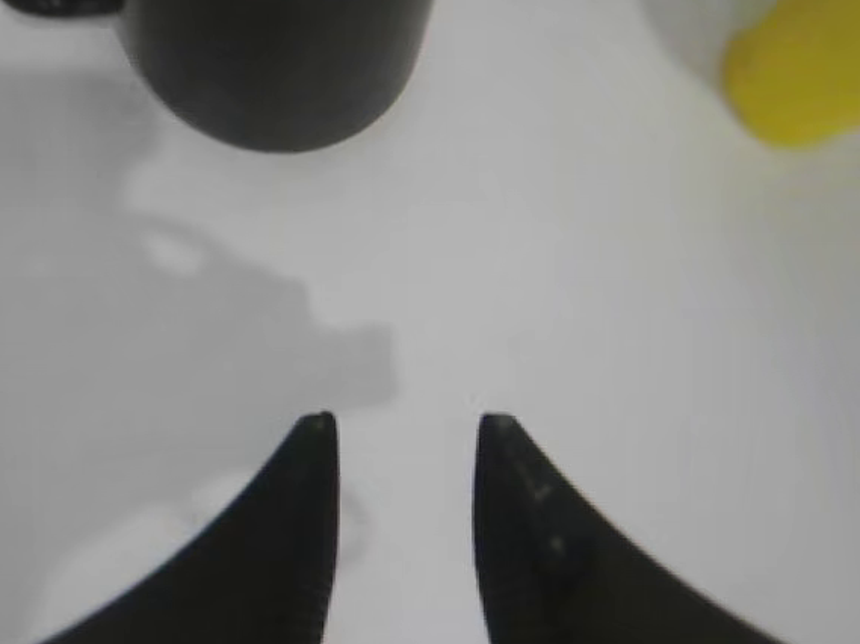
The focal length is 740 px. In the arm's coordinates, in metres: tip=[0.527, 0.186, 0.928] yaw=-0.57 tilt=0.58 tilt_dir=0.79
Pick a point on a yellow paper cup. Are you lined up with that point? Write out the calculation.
Yellow paper cup: at (798, 74)
Where the gripper would land: (354, 454)
Gap right in the picture ≈ 0.132 m
Gap up in the picture ≈ 0.115 m
Picture right, in the arm's axes = (cos(yaw), sin(yaw)) = (cos(-0.57), sin(-0.57)) = (0.842, -0.540)
Picture up, in the arm's axes = (-sin(yaw), cos(yaw)) = (0.540, 0.842)
Move = gap right × picture right + gap up × picture up = 0.132 × (0.842, -0.540) + 0.115 × (0.540, 0.842) = (0.173, 0.026) m
Target = tip + move = (0.527, 0.186) + (0.173, 0.026) = (0.700, 0.212) m
Distance to move = √(0.173² + 0.026²) = 0.175 m
Lined up (within 0.02 m)? 0.175 ≥ 0.02, so no
